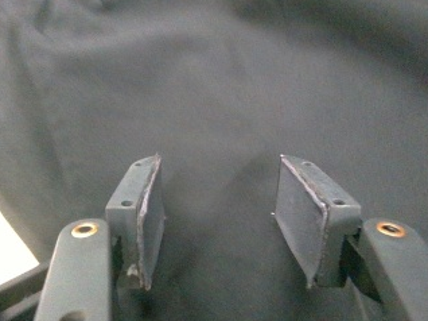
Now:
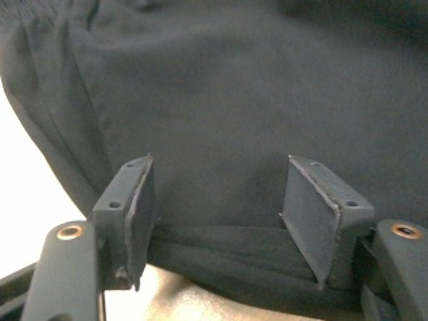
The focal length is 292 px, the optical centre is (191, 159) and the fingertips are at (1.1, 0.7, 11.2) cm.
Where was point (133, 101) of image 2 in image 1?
[86, 102]
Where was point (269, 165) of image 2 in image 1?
[239, 166]
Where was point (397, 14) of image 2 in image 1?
[340, 14]
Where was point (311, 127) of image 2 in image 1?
[268, 130]
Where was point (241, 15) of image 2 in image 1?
[194, 15]
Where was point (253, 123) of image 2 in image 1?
[214, 127]
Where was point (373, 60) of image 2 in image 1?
[320, 59]
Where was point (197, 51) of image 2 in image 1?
[151, 52]
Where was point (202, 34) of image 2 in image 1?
[156, 34]
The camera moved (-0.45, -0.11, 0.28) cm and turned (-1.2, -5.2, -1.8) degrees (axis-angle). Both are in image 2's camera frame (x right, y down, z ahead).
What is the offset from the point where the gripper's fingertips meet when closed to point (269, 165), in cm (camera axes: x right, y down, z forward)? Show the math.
Same point in image 1: (239, 166)
Lens distortion: small
With the camera's turn undone = (239, 166) rotated by (1.2, 5.2, 1.8) degrees = (267, 162)
Disparity in y = 162 − 165 = -3 px, too small to triangulate
Estimated depth ≈ 11.1 cm
Right of the camera = (x − centre x) × depth ÷ focal length = (269 − 191) × 11.1 ÷ 292 = 3.0 cm
Down from the camera = (y − centre y) × depth ÷ focal length = (165 − 159) × 11.1 ÷ 292 = 0.2 cm
Offset = (right, down, depth) − fingertips = (3.0, 0.2, 11.1) − (1.1, 0.7, 11.2) = (1.9, -0.5, -0.1) cm
Is that point where the fingertips would close? yes
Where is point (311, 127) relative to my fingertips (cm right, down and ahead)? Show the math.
Same point in image 1: (268, 130)
Lens distortion: small
With the camera's turn undone = (268, 130) rotated by (1.2, 5.2, 1.8) degrees = (298, 126)
Disparity in x = 298 − 311 = -13 px
Pixels from centre = 298 − 191 = 107 px
Depth = (focal length × move right − pixels from centre × move ahead) ÷ disparity = (292 × (-0.45) − 107 × 0.28) ÷ (-13) = (-131.4 − 29.96) ÷ (-13) = -161.36 ÷ (-13) = 12.4 cm
Right of the camera = (x − centre x) × depth ÷ focal length = (311 − 191) × 12.4 ÷ 292 = 5.1 cm
Down from the camera = (y − centre y) × depth ÷ focal length = (127 − 159) × 12.4 ÷ 292 = -1.4 cm
Offset = (right, down, depth) − fingertips = (5.1, -1.4, 12.4) − (1.1, 0.7, 11.2) = (4.0, -2.1, 1.2) cm
Is that point where the fingertips would close? no
